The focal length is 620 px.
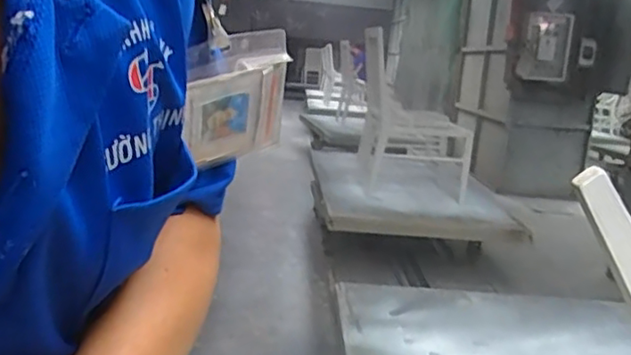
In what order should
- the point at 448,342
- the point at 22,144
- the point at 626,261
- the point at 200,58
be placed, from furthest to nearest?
the point at 448,342, the point at 626,261, the point at 200,58, the point at 22,144

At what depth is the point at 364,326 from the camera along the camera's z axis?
1806 millimetres

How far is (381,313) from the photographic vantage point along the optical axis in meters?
1.913

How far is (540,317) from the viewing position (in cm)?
202.2

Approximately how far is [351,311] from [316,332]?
0.974m

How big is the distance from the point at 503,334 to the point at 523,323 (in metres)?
0.147

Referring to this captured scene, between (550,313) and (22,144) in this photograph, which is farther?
(550,313)

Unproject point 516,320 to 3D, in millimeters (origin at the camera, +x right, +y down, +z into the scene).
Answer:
(634, 451, 1966)

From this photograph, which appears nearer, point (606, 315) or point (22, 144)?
point (22, 144)

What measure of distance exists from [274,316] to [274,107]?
2.455 m

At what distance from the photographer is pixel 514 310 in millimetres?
2060

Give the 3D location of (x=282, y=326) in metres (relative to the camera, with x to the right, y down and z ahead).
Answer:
(-0.147, 0.650, 2.731)

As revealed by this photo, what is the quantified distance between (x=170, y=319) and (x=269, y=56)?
172 mm

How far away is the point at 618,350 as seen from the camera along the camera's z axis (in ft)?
5.692

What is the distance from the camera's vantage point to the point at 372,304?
1.961 meters

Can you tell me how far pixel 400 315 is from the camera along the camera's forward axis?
6.215 ft

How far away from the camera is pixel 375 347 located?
1674 mm

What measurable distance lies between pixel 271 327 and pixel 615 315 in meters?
1.346

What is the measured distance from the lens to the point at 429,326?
1.818 m

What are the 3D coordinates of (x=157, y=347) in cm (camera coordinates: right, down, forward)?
(-8.7, 9.4, 34.3)

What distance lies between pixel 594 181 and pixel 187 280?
366 millimetres

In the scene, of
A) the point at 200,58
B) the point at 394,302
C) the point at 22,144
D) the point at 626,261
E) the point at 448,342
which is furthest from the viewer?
the point at 394,302
